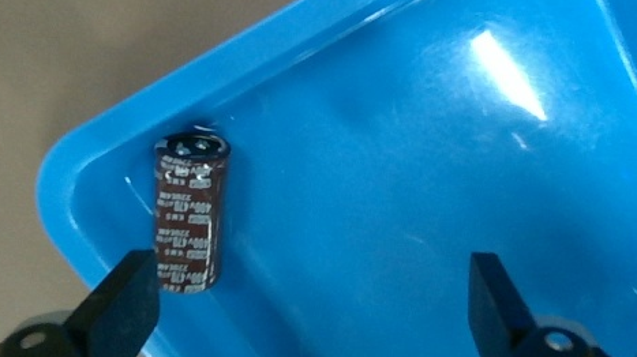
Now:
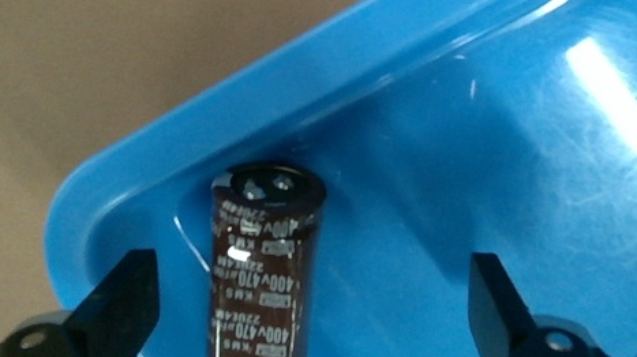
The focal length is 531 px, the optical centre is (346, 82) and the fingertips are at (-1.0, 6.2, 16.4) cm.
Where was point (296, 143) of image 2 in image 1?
[210, 121]
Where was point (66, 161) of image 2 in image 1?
[50, 135]
